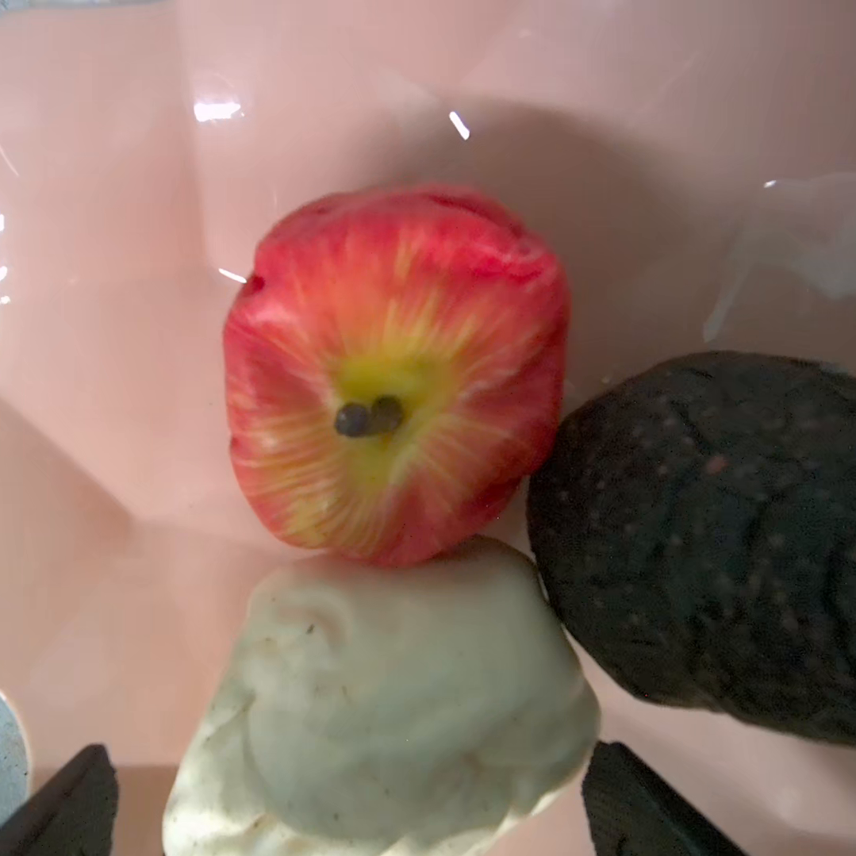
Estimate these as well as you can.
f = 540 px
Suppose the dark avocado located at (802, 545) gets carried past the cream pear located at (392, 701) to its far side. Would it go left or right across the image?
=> left
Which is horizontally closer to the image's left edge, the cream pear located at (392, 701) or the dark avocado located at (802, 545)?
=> the cream pear
